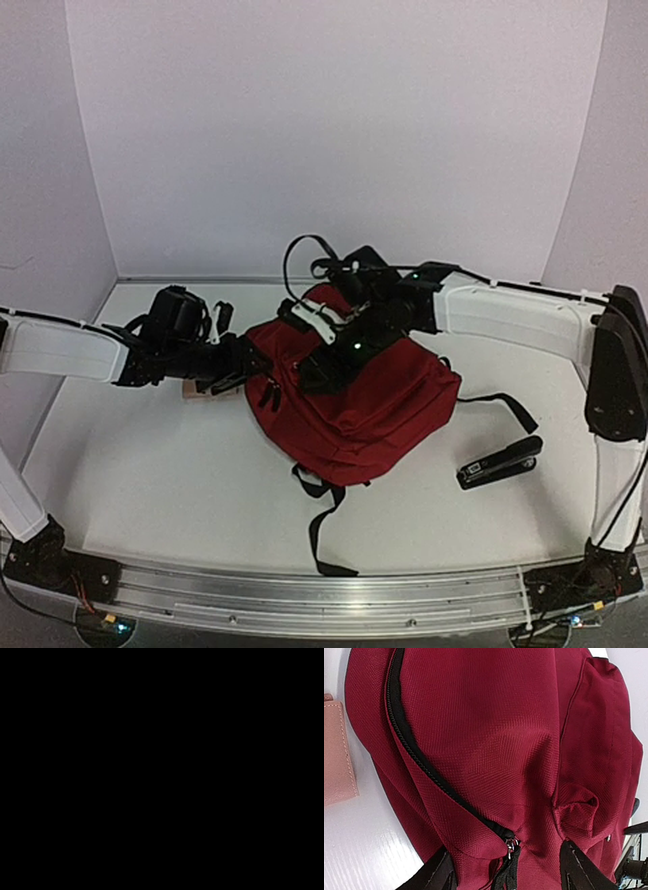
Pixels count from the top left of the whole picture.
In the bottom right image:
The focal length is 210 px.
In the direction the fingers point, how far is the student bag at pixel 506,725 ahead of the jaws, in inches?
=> 1.8 in
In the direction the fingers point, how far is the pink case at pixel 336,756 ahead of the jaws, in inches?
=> 1.1 in
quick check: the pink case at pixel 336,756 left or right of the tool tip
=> Left
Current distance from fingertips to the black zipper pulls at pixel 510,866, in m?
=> 0.020 m
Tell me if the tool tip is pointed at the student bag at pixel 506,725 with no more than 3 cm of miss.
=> No
